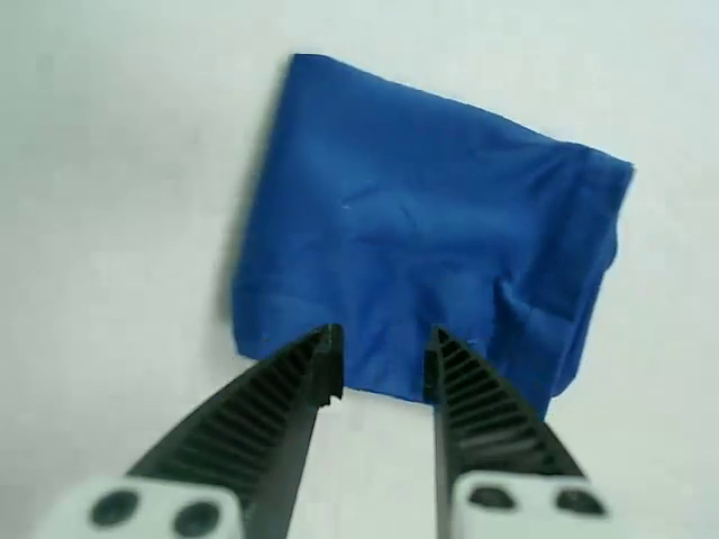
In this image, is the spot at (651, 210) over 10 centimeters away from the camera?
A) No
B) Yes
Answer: B
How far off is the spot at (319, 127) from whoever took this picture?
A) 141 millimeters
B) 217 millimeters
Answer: B
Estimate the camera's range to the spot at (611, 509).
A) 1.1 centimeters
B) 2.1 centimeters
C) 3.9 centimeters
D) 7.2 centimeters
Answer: D
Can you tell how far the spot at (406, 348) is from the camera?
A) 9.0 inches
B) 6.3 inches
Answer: A
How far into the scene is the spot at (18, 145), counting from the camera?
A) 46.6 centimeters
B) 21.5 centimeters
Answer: B
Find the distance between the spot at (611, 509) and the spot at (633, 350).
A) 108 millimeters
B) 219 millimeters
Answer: B
